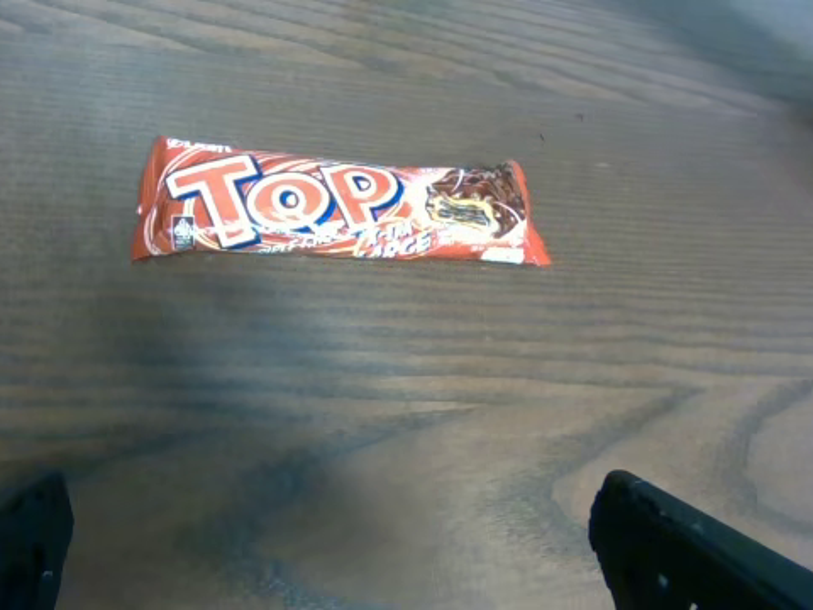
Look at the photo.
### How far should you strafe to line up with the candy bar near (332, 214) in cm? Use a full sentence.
Compared with the fingertips, the candy bar near (332, 214) sits off to the side by 0.3 centimeters to the right.

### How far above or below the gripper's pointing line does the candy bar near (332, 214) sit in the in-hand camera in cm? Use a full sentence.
The up/down offset of the candy bar near (332, 214) from the tool axis, in the tool frame, is 0.9 centimeters up.

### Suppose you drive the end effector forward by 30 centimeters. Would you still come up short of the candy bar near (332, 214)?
No.

